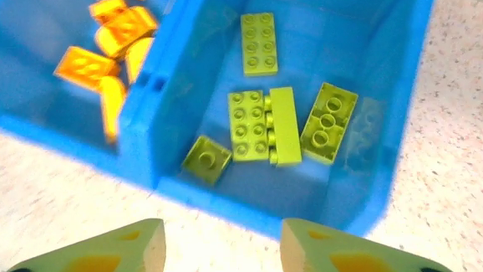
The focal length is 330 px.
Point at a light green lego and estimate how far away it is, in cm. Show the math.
Position in the image: (260, 55)
Opposite edges: (242, 45), (275, 43)
Apparent span = √((275 − 242)² + (45 − 43)²) = 33 px
Actual span ≈ 3.1 cm
Depth = focal length × actual span ÷ apparent span = 330 × 3.1 ÷ 33 = 31.0 cm
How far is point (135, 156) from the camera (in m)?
0.221
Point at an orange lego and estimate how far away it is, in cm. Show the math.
Position in the image: (81, 67)
Opposite edges: (81, 86), (94, 53)
Apparent span = √((94 − 81)² + (86 − 53)²) = 35 px
Actual span ≈ 3.4 cm
Depth = focal length × actual span ÷ apparent span = 330 × 3.4 ÷ 35 = 32.1 cm
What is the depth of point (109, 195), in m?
0.304
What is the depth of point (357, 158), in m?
0.221
